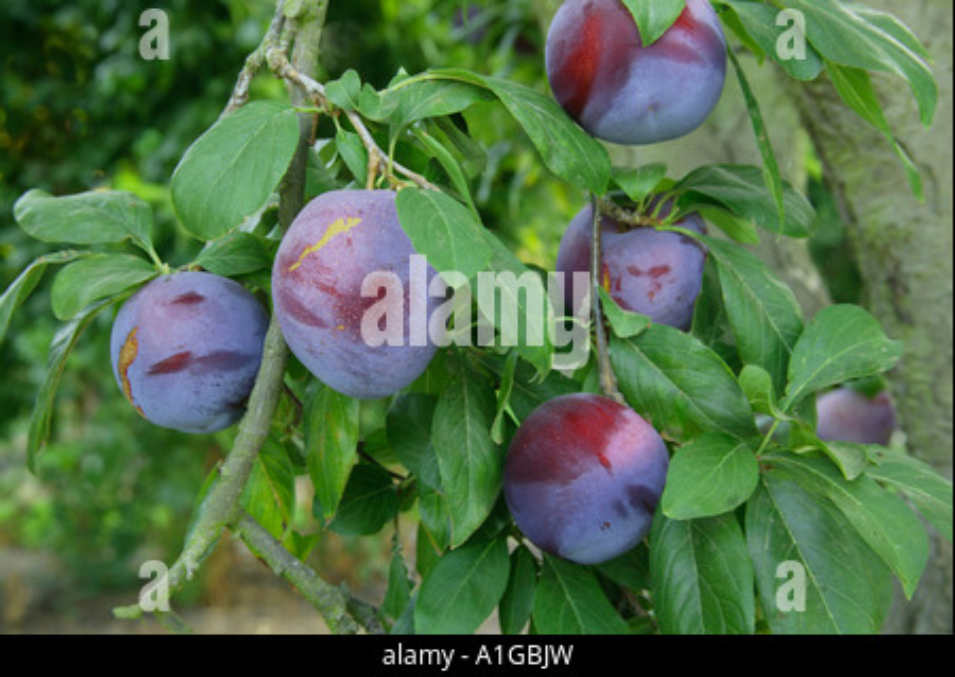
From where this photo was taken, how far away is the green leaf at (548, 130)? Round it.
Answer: 46 centimetres
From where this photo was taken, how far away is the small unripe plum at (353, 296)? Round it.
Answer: 42 centimetres
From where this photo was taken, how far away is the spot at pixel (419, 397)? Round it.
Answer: 52 centimetres
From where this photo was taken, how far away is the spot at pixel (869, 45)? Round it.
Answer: 46 centimetres
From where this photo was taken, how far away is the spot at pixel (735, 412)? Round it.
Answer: 47 centimetres
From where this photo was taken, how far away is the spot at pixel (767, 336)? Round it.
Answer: 50 centimetres
